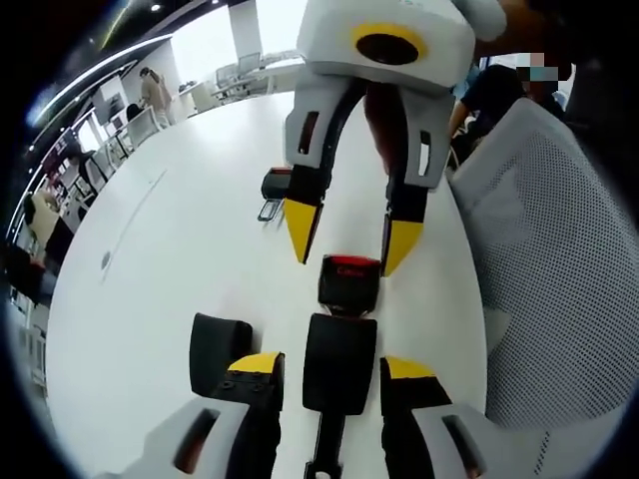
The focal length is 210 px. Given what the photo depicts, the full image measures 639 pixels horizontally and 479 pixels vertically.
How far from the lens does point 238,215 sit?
248 millimetres

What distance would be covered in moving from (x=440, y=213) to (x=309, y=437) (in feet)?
0.917

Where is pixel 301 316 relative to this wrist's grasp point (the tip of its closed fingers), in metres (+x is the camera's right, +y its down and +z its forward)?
(-0.029, -0.004, 0.066)

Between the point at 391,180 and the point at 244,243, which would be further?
the point at 244,243

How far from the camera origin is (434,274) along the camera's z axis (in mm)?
196

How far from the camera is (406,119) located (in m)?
0.102

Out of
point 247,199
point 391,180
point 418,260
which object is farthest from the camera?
point 247,199

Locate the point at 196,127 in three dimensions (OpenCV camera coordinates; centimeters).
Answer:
(-41.6, -40.2, 47.6)

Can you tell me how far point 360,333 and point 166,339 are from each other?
8.11 inches

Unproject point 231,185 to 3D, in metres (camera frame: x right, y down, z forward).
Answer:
(-0.147, -0.106, 0.282)

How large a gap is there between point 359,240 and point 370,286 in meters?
0.067

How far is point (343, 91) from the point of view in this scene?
9.8cm

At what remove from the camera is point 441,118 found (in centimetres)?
9.6

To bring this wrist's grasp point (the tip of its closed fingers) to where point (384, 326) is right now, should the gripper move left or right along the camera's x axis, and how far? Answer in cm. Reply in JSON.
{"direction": "right", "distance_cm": 4.5}

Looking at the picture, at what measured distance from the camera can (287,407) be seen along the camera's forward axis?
14.1 cm

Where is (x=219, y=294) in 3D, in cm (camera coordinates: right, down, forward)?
(-11.3, 4.1, 19.5)

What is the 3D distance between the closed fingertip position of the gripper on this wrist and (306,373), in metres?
0.036

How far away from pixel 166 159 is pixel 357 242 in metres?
0.531

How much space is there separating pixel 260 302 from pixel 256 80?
3190 mm

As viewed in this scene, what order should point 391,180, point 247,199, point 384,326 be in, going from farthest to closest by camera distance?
point 247,199, point 384,326, point 391,180

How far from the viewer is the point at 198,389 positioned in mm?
126

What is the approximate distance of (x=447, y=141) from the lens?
0.104 m

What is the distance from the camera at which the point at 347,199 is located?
25.2 cm

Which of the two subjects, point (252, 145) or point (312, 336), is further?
point (252, 145)

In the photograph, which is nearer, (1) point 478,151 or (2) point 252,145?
(1) point 478,151

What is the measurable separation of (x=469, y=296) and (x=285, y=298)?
18.6 centimetres

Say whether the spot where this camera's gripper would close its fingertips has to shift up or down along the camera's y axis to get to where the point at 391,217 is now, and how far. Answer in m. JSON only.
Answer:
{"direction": "up", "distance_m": 0.084}
